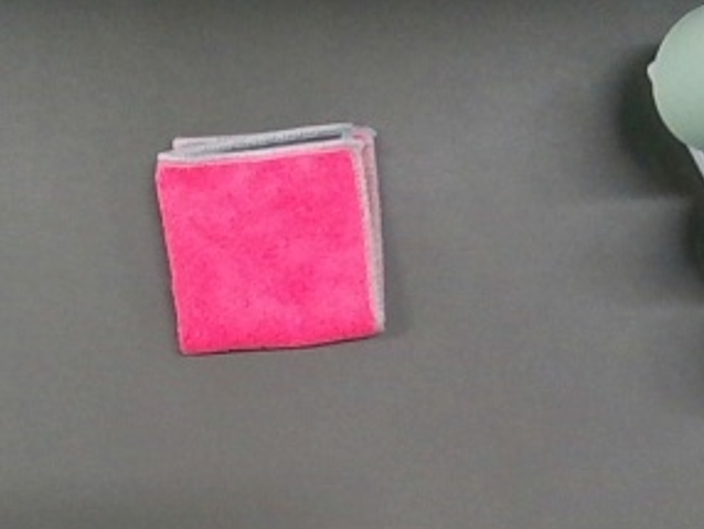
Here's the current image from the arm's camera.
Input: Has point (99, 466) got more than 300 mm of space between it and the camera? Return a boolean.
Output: True
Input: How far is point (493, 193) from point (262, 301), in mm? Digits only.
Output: 149
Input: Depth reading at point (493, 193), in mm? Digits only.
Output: 569
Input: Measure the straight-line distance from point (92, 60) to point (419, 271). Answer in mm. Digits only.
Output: 227
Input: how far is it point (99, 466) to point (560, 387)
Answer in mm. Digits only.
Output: 285
